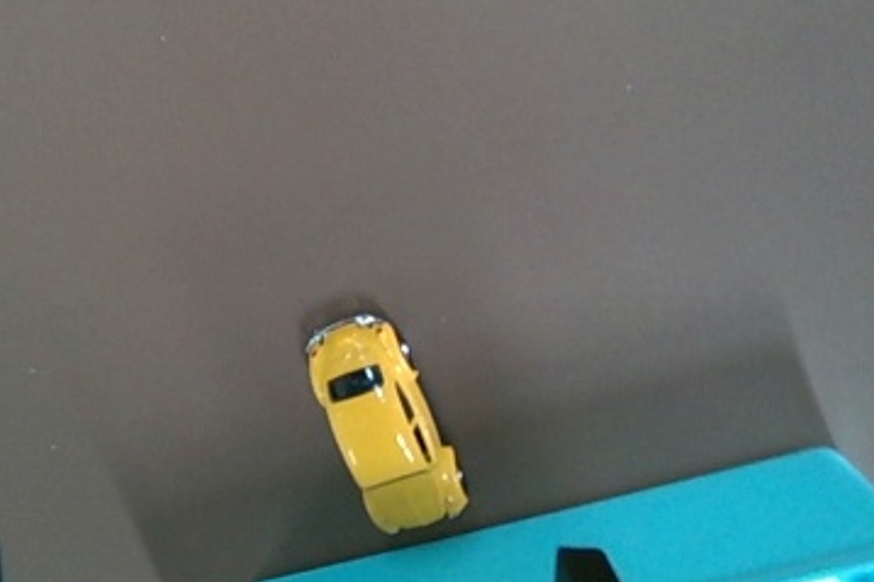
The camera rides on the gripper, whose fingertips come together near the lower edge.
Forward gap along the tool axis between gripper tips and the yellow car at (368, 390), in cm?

25.3

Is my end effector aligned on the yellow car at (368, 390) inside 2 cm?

no

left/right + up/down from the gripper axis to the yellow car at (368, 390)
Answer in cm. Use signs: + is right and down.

(2.2, 4.3)

